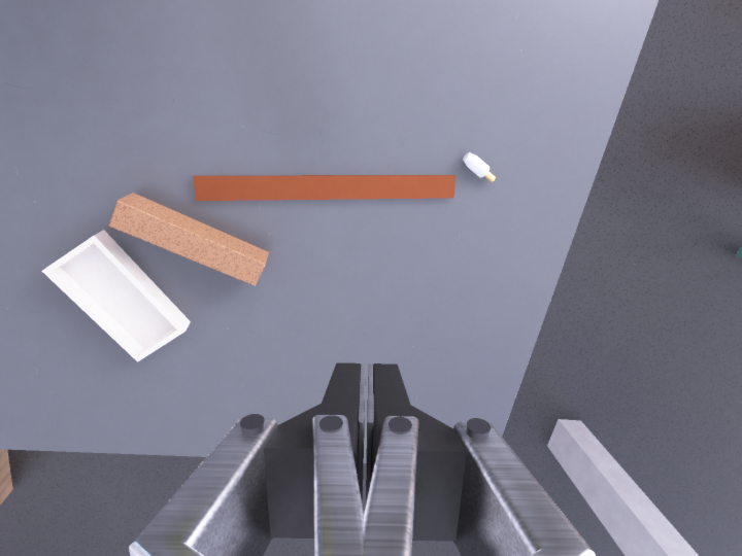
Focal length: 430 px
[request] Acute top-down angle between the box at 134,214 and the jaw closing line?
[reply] 27°
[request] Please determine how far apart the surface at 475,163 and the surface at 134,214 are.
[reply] 27 cm
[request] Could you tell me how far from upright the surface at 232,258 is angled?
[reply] 90°
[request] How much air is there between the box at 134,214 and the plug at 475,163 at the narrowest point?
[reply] 18 cm
